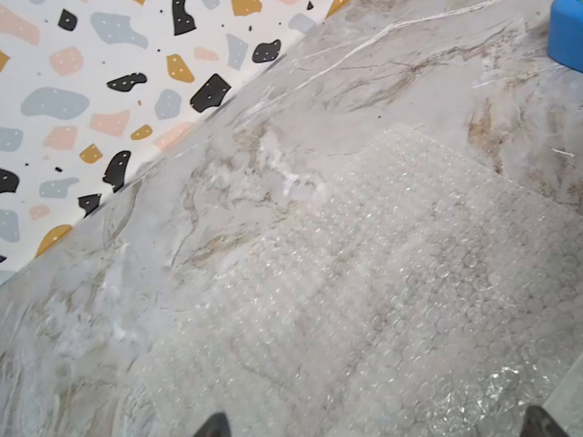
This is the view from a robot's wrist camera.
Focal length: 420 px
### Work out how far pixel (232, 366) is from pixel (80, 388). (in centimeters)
Taking depth into account, pixel (232, 366) and pixel (80, 388) are 14.5 centimeters apart.

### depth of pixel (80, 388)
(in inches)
Pixel (80, 388) appears at a camera distance of 15.7 inches.

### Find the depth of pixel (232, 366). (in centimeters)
Measured from the camera, pixel (232, 366) is 33.7 centimeters away.

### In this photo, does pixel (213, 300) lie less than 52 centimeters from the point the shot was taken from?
Yes.

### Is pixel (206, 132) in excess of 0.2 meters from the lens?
Yes.

